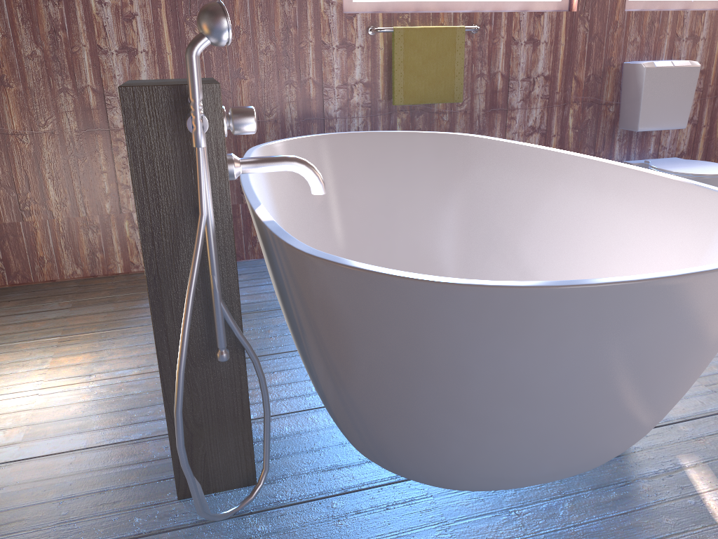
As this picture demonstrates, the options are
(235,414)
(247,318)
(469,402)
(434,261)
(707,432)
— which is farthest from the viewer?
(434,261)

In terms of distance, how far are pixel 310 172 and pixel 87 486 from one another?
0.95 metres

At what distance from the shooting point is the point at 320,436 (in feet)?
5.66

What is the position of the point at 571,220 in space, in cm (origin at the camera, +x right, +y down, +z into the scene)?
(72, -17, 211)

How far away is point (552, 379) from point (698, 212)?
0.81 metres

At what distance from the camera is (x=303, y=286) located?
4.10 feet

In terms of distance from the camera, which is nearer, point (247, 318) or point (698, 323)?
point (698, 323)

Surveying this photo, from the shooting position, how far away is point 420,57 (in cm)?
300

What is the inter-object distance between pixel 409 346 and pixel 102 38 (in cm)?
230

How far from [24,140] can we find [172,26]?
826 mm

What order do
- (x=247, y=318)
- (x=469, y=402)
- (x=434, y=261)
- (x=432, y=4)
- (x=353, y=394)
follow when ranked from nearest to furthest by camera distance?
1. (x=469, y=402)
2. (x=353, y=394)
3. (x=247, y=318)
4. (x=434, y=261)
5. (x=432, y=4)

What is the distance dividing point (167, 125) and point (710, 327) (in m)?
1.10

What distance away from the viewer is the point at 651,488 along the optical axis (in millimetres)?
1497

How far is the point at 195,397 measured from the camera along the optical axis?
1.42m

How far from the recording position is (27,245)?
2.90 m

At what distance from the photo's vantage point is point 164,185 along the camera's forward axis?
1251 millimetres

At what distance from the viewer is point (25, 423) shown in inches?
71.4

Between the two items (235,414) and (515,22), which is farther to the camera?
(515,22)

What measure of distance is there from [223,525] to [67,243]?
2.00m

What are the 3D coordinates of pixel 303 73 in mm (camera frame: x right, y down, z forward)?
(-267, -939, 2979)

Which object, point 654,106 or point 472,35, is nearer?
point 472,35

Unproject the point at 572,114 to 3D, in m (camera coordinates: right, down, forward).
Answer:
(1.18, -0.85, 3.43)

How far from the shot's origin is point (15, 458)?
5.44ft
